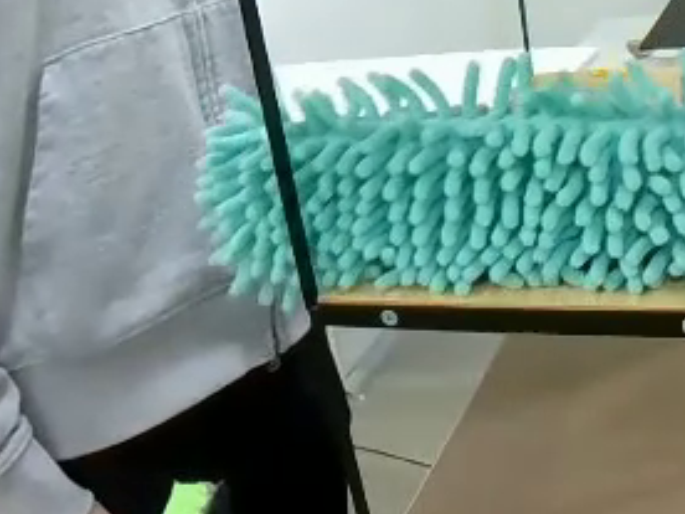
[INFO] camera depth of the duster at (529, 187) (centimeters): 35.0
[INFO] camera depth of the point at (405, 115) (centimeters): 36.7
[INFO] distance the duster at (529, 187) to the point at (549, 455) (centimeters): 22.7
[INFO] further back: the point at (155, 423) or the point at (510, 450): point at (155, 423)
